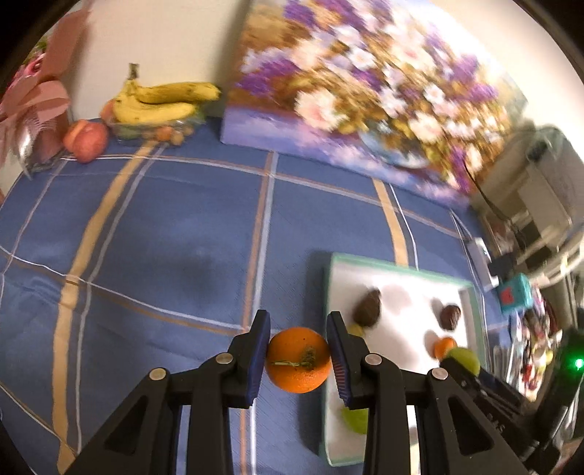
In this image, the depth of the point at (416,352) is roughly 25.2 centimeters.
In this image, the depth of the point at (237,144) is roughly 34.7 centimeters.
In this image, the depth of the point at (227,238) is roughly 25.8 centimeters.
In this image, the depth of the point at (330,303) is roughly 25.3 centimeters.
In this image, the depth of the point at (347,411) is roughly 18.1 centimeters.
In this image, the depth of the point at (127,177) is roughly 25.5 centimeters.
